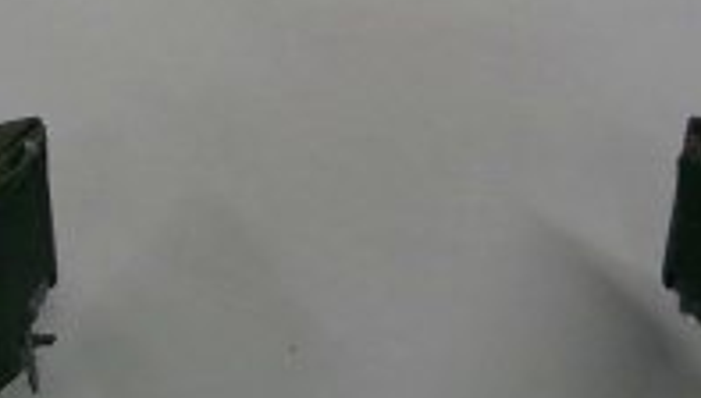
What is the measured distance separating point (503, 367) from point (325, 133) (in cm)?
4.5

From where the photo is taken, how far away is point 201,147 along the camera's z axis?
0.408 feet

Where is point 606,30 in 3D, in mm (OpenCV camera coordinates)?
(46, -31, 141)

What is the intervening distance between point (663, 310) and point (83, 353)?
3.23 inches

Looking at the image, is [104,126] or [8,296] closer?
[8,296]

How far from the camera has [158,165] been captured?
12.2cm

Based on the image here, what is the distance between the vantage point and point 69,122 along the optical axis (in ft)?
0.41

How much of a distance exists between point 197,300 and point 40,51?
57 mm

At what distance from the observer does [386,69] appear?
0.439 ft

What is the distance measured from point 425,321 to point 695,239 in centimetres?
3.8

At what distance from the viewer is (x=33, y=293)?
0.297 ft

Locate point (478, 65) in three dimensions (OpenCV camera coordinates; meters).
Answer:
(0.022, -0.023, 0.135)

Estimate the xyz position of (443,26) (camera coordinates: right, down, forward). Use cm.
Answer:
(1.7, -3.1, 13.9)

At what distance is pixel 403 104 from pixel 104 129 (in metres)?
0.05

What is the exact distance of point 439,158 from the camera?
0.412 feet

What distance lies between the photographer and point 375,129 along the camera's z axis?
127mm

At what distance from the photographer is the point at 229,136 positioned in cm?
12.6

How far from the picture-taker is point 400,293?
0.374 feet

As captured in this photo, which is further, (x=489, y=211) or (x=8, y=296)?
(x=489, y=211)

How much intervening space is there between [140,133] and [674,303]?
0.09 metres

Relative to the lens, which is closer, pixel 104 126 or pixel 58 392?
pixel 58 392

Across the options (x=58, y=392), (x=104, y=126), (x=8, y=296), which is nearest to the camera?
(x=8, y=296)

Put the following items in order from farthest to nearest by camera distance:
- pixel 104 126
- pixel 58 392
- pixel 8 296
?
1. pixel 104 126
2. pixel 58 392
3. pixel 8 296
